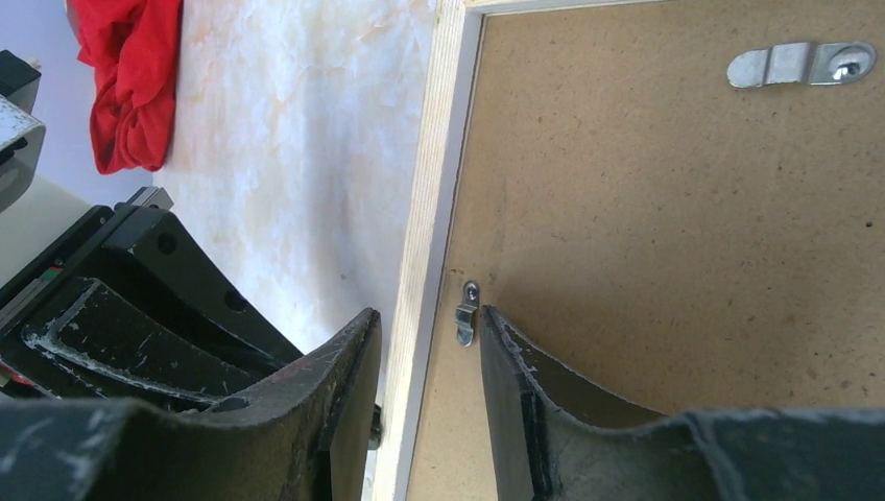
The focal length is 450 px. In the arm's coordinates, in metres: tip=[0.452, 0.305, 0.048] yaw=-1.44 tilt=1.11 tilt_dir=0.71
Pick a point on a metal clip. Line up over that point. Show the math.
Metal clip: at (791, 63)
Going straight down, the gripper lands at: (465, 311)
Gap right in the picture ≈ 0.093 m
Gap up in the picture ≈ 0.060 m
Picture right, in the arm's axes = (cos(yaw), sin(yaw)) = (cos(-1.44), sin(-1.44)) = (0.130, -0.991)
Picture up, in the arm's axes = (-sin(yaw), cos(yaw)) = (0.991, 0.130)
Move = gap right · picture right + gap up · picture up = 0.093 · (0.130, -0.991) + 0.060 · (0.991, 0.130) = (0.072, -0.084) m
Goal = tip + move = (0.452, 0.305) + (0.072, -0.084) = (0.524, 0.221) m
Length of the move = √(0.072² + (-0.084)²) = 0.111 m
Lined up to begin with (within 0.02 m)? 0.111 ≥ 0.02, so no
